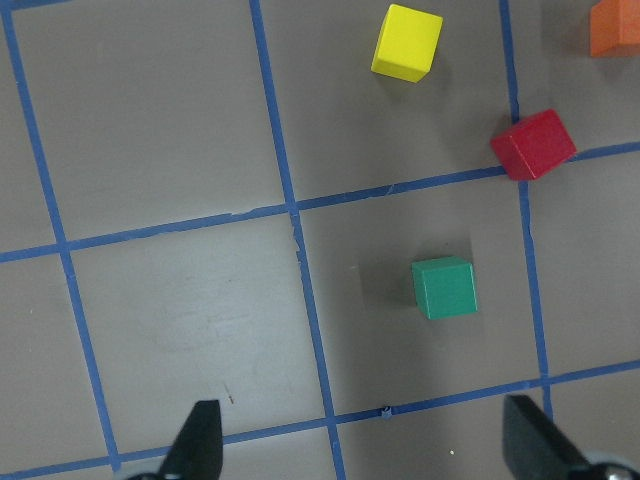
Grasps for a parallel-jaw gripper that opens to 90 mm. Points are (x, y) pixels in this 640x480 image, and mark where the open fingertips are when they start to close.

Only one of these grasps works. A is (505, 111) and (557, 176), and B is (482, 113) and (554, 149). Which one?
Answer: A

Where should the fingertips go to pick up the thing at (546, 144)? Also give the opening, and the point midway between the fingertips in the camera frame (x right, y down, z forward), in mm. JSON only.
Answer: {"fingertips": [[499, 116], [551, 178]], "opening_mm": 83, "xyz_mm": [201, -93, 459]}

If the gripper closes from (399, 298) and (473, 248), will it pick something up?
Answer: Yes

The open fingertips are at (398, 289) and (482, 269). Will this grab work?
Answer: Yes

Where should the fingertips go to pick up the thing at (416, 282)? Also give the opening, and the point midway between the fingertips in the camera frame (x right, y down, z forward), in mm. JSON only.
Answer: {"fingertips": [[407, 302], [470, 258]], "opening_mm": 77, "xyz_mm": [118, 40, 471]}

